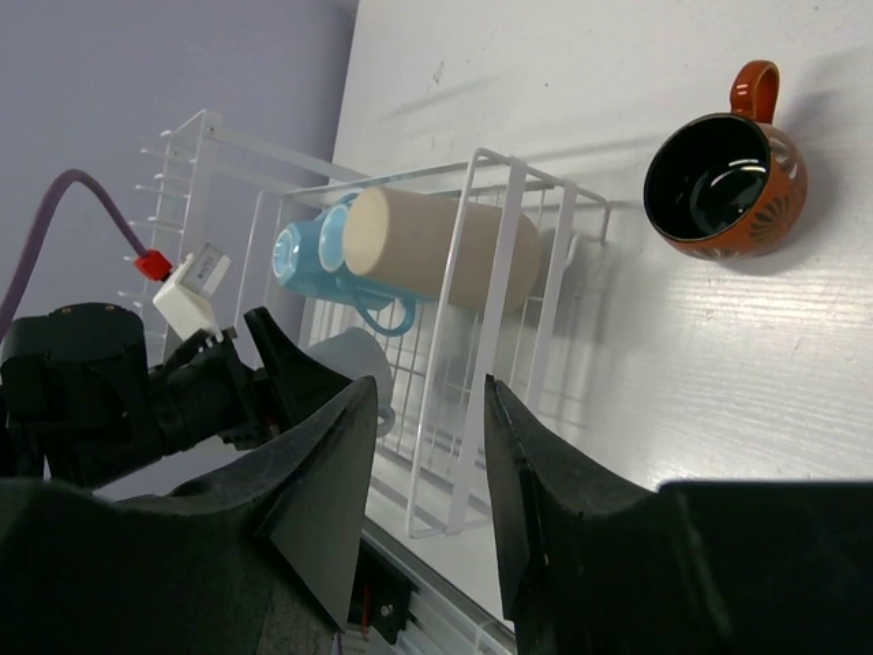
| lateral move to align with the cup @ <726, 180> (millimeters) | right: 176 |
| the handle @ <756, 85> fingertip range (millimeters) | 265 |
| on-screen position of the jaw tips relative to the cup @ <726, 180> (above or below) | below |
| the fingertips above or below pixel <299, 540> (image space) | above |
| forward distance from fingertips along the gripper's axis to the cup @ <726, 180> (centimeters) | 20 |
